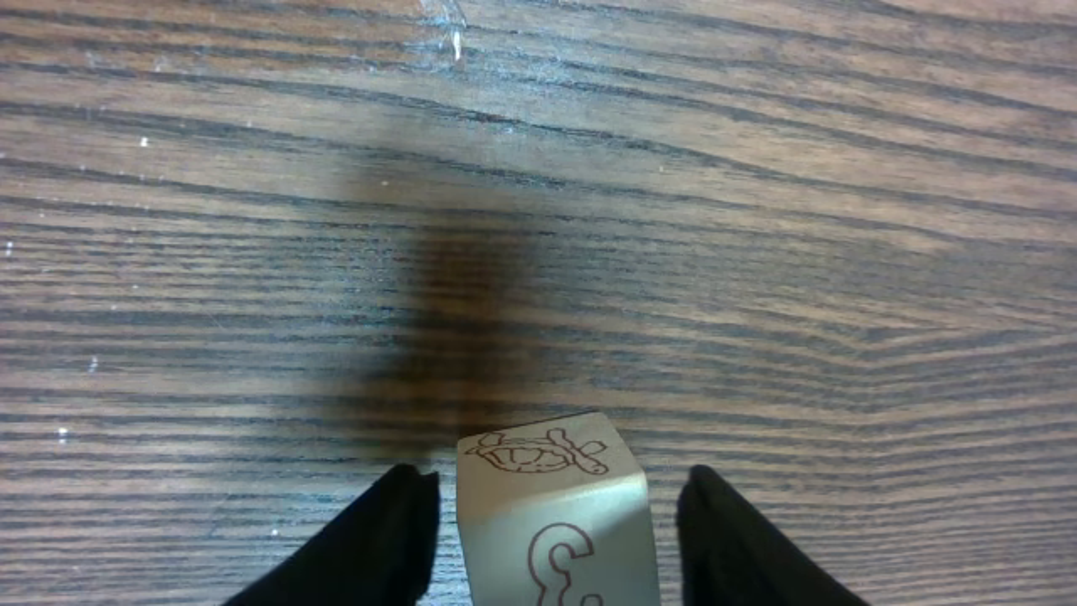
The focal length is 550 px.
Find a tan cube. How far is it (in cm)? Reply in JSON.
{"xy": [556, 526], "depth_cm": 8.4}
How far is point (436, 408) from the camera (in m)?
0.11
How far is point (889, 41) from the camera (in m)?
0.11
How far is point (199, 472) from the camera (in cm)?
10.5
